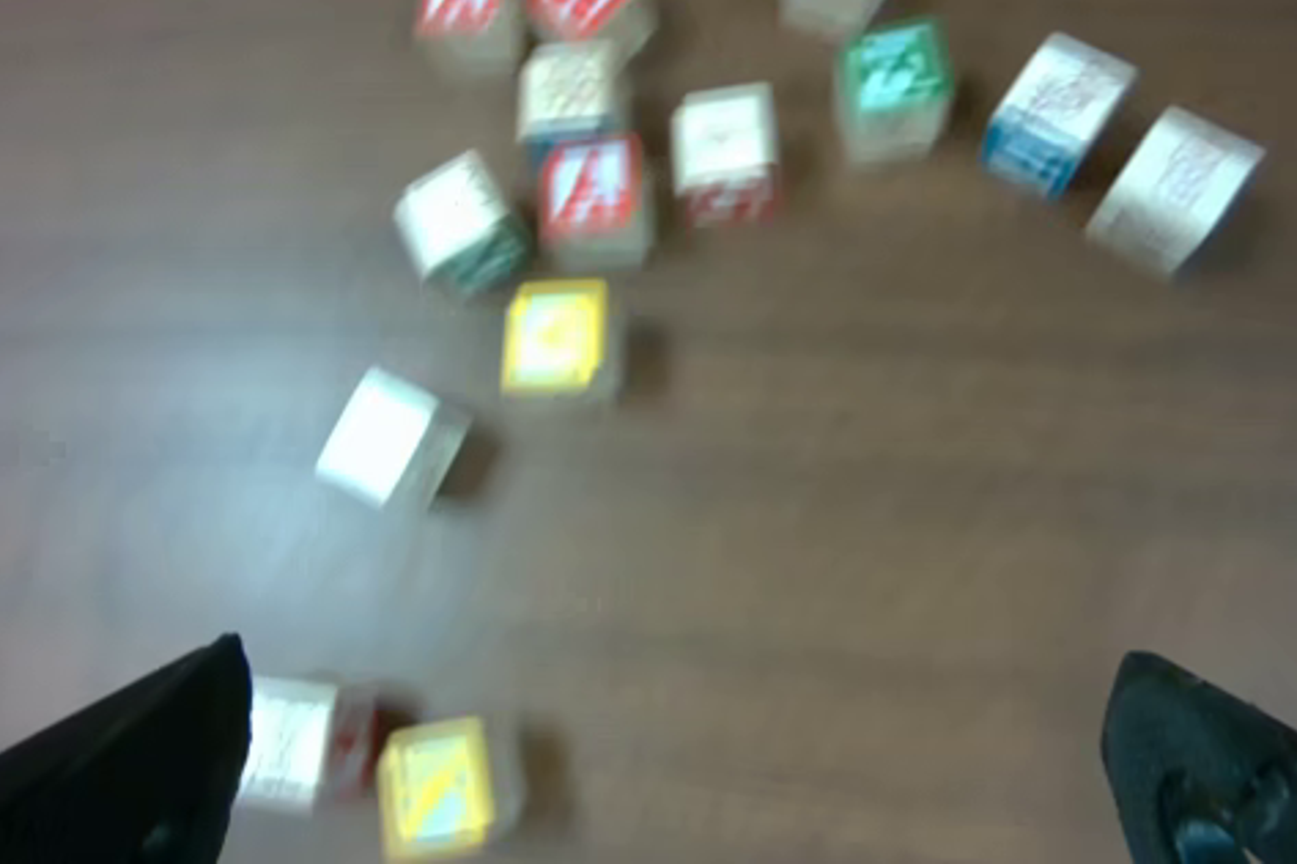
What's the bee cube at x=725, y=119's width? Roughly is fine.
About 0.03 m
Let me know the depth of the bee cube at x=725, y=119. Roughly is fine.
About 0.29 m
